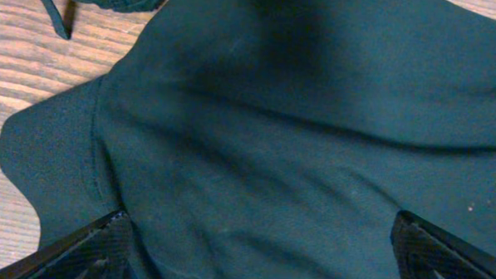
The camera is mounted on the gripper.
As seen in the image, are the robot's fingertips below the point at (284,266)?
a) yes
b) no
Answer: b)
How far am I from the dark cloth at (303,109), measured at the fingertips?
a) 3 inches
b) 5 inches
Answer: b)
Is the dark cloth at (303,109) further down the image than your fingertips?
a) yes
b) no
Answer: b)
